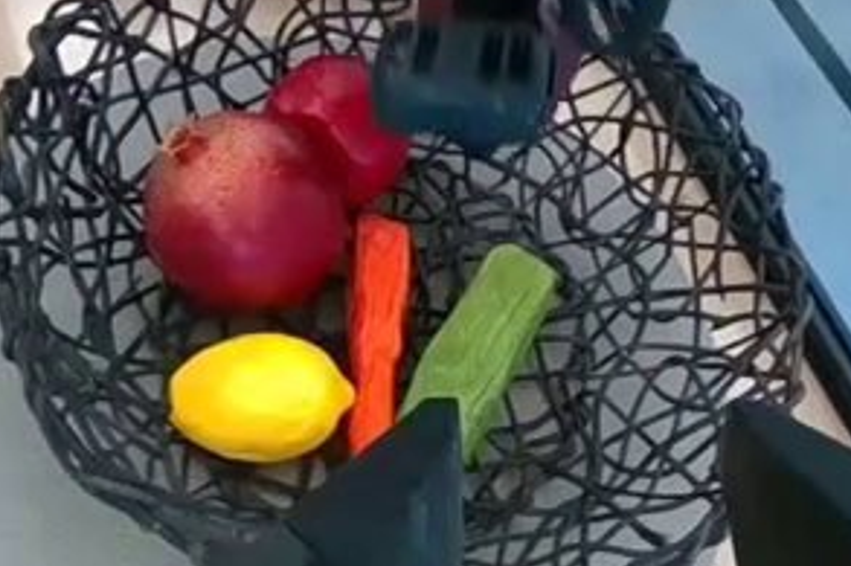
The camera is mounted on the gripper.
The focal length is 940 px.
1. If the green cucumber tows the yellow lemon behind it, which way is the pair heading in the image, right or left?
right
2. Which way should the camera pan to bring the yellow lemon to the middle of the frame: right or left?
left
